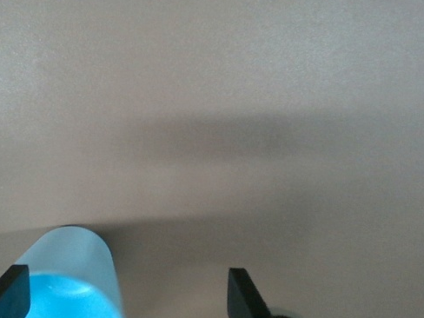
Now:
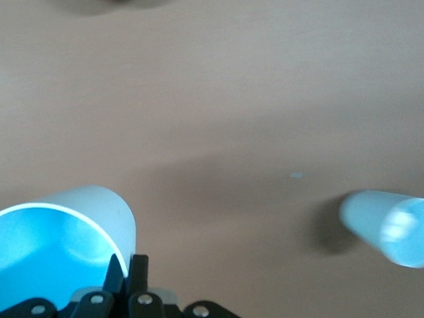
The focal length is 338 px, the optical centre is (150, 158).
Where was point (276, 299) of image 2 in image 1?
out of view
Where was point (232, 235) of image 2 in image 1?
[387, 283]
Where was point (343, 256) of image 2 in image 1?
out of view
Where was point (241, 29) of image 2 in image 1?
out of view
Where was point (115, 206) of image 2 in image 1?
moved
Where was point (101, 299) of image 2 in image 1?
on the gripper
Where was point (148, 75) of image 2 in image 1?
[302, 8]
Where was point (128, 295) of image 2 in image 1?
on the gripper
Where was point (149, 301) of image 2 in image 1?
on the gripper
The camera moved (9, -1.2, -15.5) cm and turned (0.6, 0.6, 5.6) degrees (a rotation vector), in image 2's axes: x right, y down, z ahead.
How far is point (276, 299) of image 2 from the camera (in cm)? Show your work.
In image 1: out of view, so can't triangulate
Depth ≈ 43.9 cm
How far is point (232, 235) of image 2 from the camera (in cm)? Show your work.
In image 1: (387, 283)
Lens distortion: small
Without the rotation = (387, 283) rotated by (-0.6, -0.6, -5.6) degrees = (394, 263)
Shift in x = 394 - 232 = 162 px
Pixels from centre = 394 - 150 = 244 px
Depth = (focal length · move right - pixels from centre · move ahead) / shift = (338 · 9 - 244 · (-15.5)) / 162 = (3042 - (-3782)) / 162 = 6824 / 162 = 42.1 cm
